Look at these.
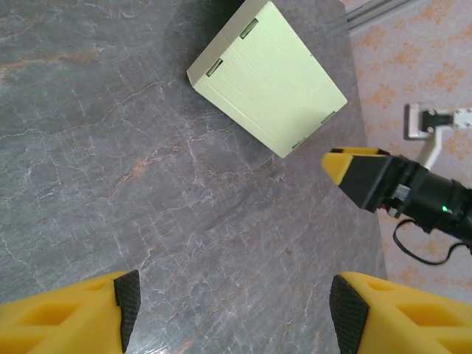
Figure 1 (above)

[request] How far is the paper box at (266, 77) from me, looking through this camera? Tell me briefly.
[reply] The camera is 288 mm from the paper box at (266, 77).
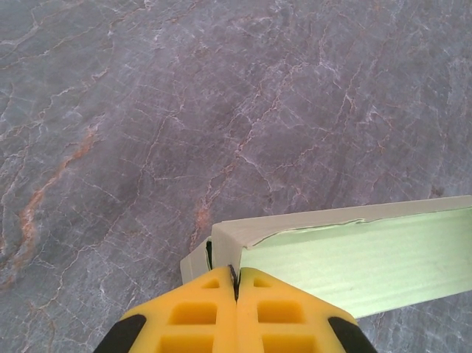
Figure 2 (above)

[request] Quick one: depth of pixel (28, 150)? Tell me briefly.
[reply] About 200 mm from the camera.
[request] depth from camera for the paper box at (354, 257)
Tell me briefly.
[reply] Approximately 117 mm.
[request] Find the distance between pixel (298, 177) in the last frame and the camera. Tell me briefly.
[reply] Maybe 250 mm.
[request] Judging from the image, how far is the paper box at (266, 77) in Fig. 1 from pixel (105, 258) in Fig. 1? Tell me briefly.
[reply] Estimated: 218 mm.
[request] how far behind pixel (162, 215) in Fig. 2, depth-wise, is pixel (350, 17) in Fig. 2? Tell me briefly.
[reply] I'd say 133 mm.
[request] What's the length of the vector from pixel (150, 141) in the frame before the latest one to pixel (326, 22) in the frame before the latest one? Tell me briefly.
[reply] They're about 490 mm apart.
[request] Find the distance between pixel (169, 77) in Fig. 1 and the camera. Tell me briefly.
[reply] It's 290 mm away.
